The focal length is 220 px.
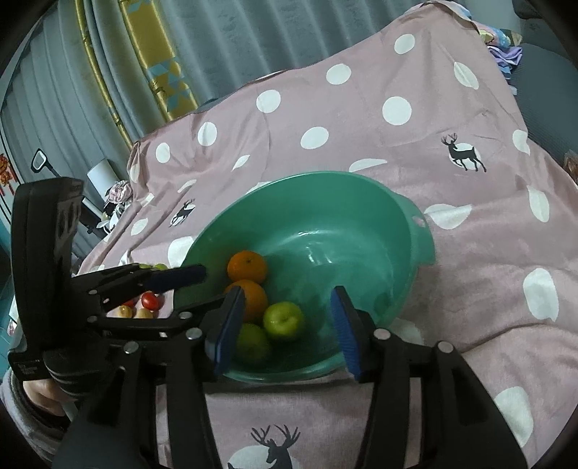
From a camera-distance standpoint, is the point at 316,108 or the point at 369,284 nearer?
the point at 369,284

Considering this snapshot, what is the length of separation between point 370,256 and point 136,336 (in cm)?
20.7

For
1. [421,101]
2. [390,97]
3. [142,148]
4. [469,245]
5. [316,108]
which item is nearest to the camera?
[469,245]

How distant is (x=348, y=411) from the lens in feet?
0.38

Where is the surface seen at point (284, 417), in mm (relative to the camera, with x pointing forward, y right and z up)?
(120, -4, -131)

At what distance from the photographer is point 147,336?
0.09 m

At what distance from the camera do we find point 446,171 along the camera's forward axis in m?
0.29

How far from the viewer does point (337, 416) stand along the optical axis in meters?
0.11

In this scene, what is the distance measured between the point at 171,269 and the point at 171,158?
0.60 meters

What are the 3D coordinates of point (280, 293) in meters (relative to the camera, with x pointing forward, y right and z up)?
(0.225, -0.011, -0.060)

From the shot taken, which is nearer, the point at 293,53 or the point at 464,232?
the point at 464,232

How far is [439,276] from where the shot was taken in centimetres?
17.7

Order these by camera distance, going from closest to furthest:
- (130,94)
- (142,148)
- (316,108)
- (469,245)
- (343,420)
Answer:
(343,420), (469,245), (316,108), (142,148), (130,94)

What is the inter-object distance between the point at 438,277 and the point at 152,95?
1.33 meters

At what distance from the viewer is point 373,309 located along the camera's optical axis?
0.18m

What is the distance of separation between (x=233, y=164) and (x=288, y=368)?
0.52 metres

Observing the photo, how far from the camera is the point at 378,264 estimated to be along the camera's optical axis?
0.667ft

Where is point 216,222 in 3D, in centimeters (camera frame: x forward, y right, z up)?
(23.4, -8.2, 1.5)

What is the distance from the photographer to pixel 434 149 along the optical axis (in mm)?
331

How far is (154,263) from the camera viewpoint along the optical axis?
34.3 cm

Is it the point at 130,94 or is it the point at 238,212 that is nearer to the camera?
the point at 238,212

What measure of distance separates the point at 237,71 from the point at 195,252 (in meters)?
0.94

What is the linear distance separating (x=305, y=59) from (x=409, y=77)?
2.022 feet
